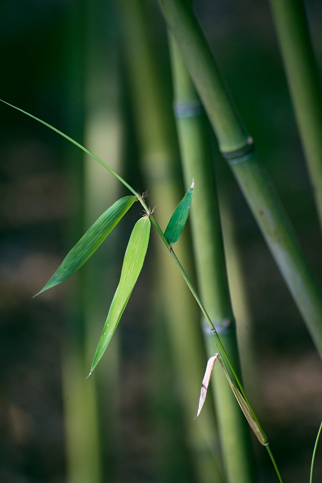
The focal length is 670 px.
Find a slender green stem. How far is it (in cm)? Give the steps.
Pixel: (176, 262)
Edge pixels: (0, 99), (280, 479)
Apparent size = √((280 − 0)² + (479 − 99)²) = 472 px
Physical size ≈ 27.0 cm
Distance = focal length × physical size / apparent size = 670 × 27.0 / 472 = 38.3 cm
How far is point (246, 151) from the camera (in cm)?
49.6
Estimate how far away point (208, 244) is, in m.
0.539
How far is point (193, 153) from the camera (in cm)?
54.3
